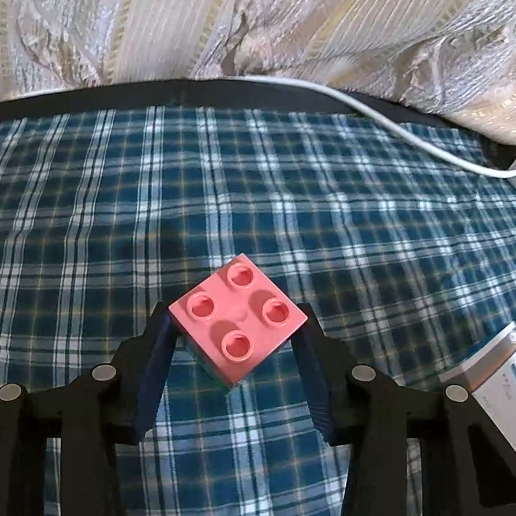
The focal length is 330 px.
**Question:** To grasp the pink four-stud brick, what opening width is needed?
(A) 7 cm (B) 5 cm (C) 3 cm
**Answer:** (C) 3 cm

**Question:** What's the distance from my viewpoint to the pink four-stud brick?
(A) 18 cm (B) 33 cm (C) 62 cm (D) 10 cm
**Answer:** (D) 10 cm

